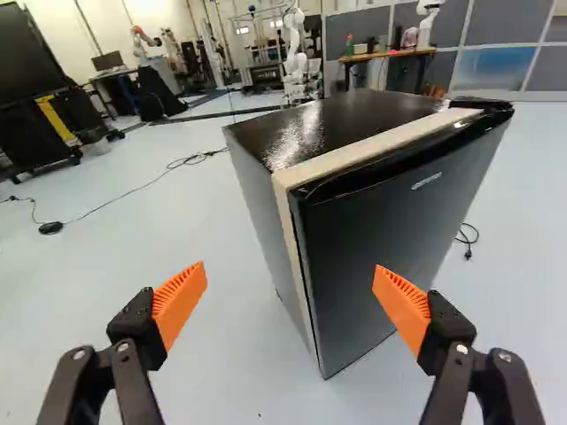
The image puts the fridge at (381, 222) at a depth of 1.2 ft.
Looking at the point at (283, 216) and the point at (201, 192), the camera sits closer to the point at (283, 216).
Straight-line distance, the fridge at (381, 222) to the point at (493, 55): 12.5 ft.
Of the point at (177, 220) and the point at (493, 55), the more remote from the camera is the point at (493, 55).
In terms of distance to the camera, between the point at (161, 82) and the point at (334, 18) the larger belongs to the point at (161, 82).
